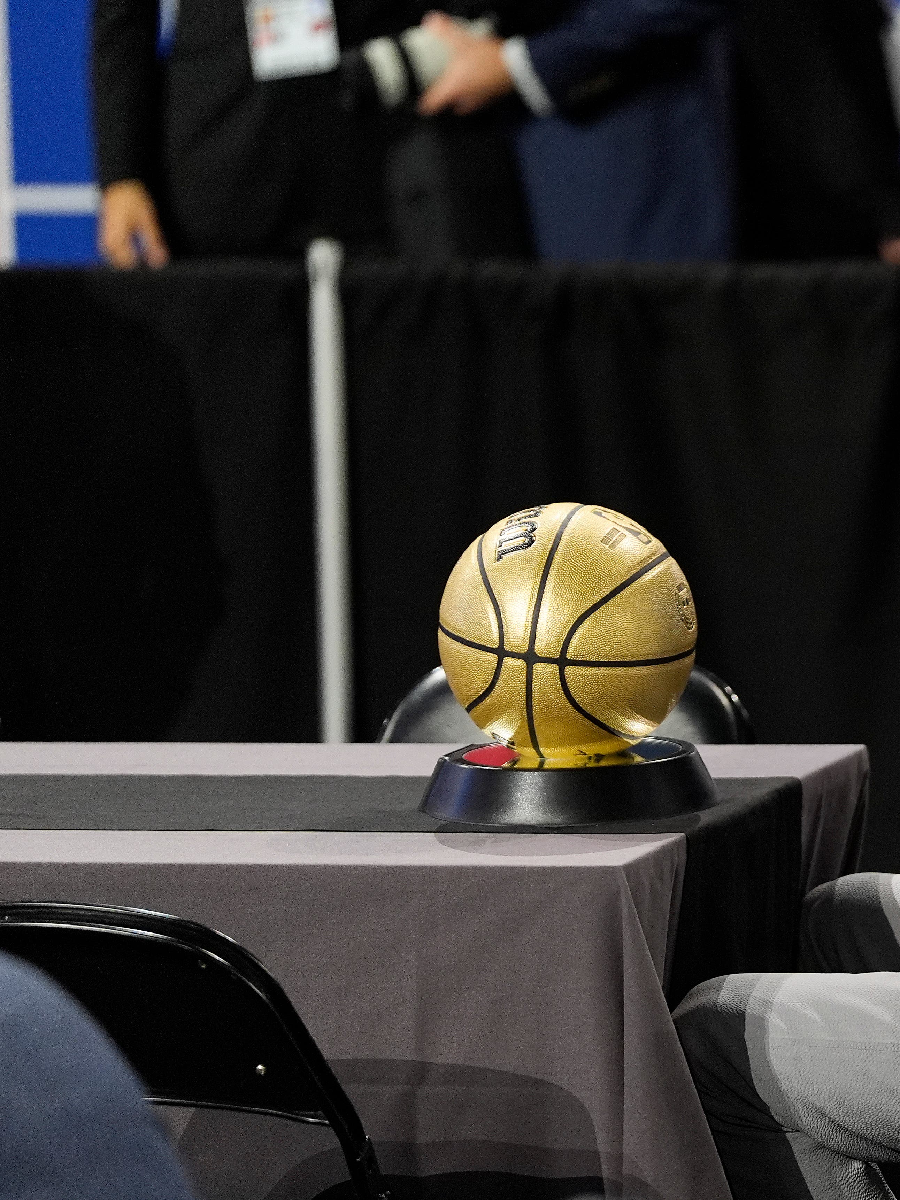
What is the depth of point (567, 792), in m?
5.215
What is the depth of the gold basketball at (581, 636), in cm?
520.2
